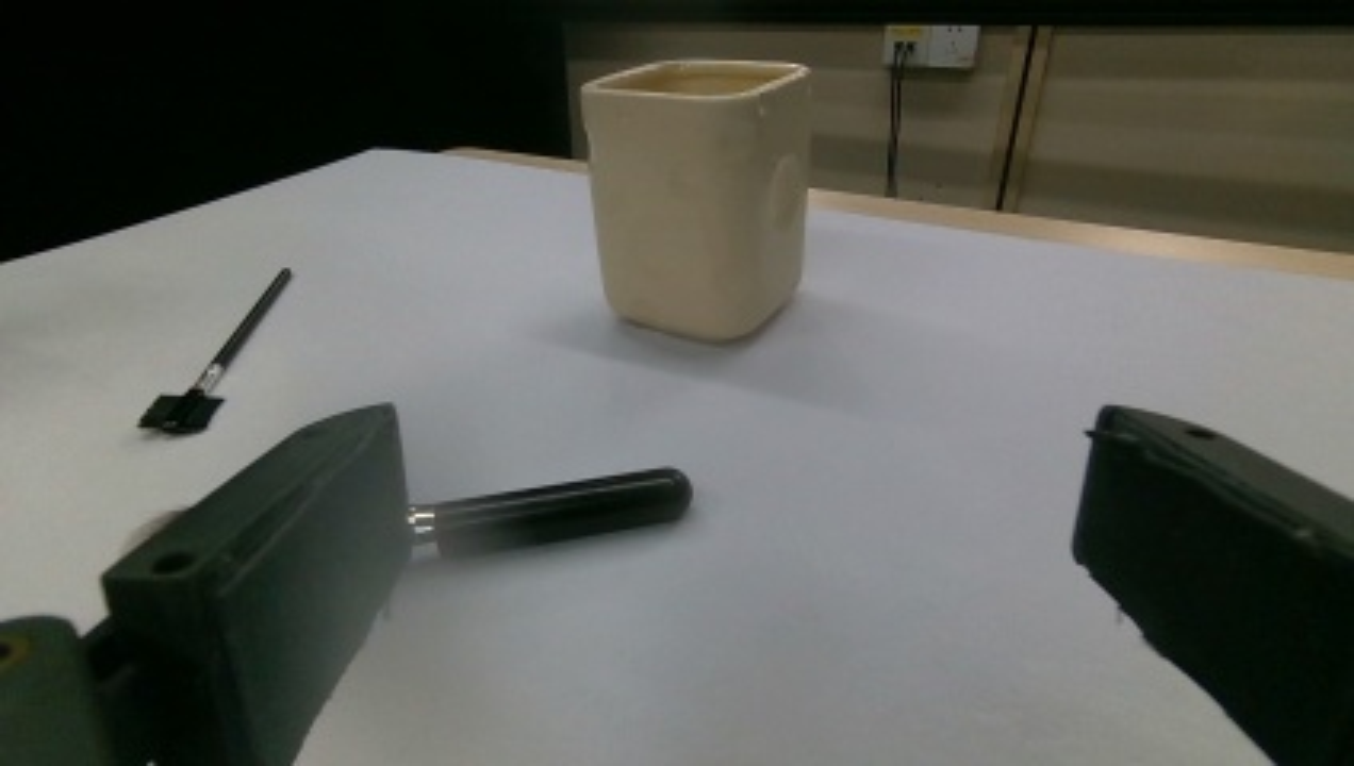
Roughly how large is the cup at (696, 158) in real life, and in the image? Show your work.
True size ≈ 13.4 cm
Endpoints: (696, 62), (696, 336)
Size in pixels = 336 − 62 = 274 px
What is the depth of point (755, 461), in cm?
24.8
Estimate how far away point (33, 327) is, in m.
0.38
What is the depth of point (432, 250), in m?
0.44
